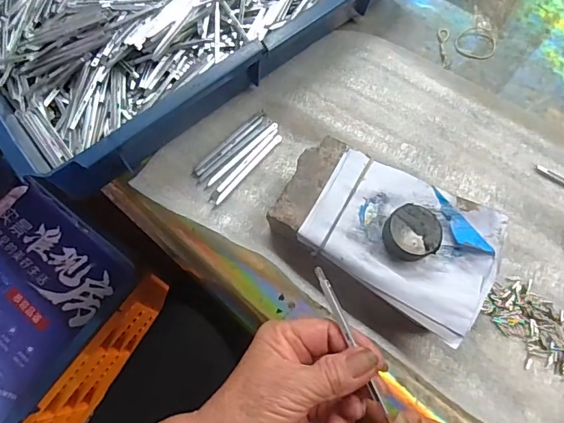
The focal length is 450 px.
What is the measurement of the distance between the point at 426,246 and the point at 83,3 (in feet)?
1.236

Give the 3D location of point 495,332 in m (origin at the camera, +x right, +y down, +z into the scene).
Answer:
(0.166, 0.092, 0.383)

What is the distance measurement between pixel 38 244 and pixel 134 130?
0.400 metres

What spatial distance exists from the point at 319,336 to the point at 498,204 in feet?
0.705

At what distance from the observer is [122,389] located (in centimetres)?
43.9

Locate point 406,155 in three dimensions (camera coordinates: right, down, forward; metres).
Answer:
(0.111, -0.053, 0.411)

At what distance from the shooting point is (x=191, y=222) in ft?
1.287

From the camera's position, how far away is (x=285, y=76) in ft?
1.418

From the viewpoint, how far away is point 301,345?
299 mm

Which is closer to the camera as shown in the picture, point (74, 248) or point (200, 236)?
point (200, 236)

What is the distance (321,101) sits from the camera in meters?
0.419

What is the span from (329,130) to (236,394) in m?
0.239

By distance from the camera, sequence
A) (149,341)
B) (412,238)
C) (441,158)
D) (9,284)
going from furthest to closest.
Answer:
(9,284) > (149,341) > (441,158) > (412,238)

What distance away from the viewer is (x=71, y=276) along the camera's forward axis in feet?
2.067

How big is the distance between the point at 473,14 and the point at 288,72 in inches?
8.43

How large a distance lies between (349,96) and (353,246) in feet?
0.500

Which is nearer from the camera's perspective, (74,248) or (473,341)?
(473,341)

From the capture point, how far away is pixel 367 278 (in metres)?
0.349

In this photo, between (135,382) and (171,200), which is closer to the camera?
(171,200)

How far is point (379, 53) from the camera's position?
0.437 meters

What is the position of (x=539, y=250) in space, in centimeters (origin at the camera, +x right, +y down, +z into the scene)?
(21.4, 2.9, 40.0)

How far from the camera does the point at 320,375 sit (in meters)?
0.280

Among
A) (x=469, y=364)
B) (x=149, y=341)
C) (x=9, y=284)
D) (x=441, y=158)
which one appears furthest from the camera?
(x=9, y=284)
